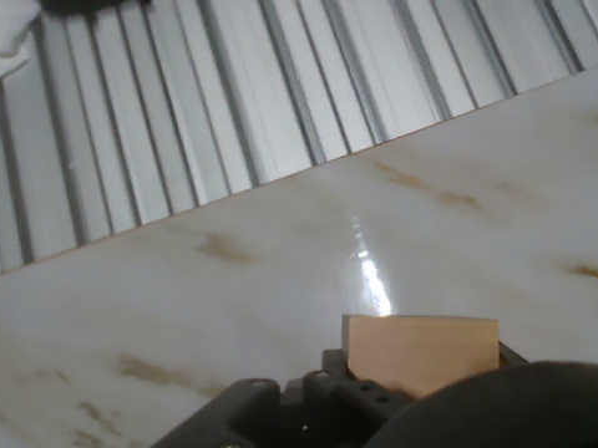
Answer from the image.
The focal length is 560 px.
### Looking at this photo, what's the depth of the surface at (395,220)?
Estimated at 36.8 cm.

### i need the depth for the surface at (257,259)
38.3 cm.

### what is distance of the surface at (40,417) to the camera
Roughly 39.2 cm from the viewpoint.

